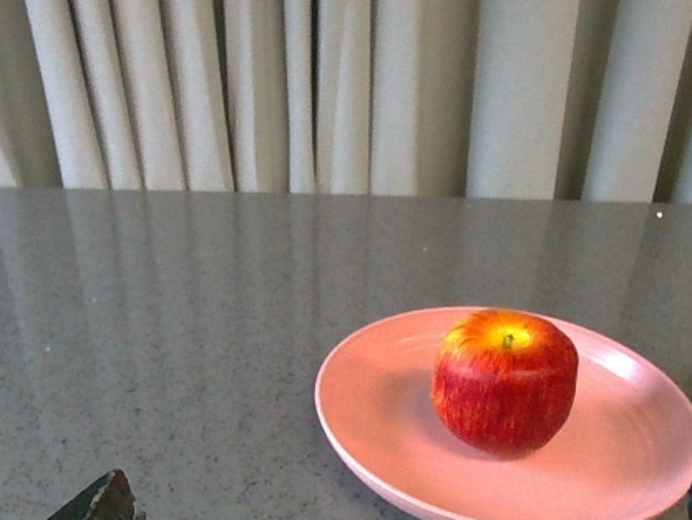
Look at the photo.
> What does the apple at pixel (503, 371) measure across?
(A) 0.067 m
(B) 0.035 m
A
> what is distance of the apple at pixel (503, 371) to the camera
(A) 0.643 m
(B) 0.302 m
B
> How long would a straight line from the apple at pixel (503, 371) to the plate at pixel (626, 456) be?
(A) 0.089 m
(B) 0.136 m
A
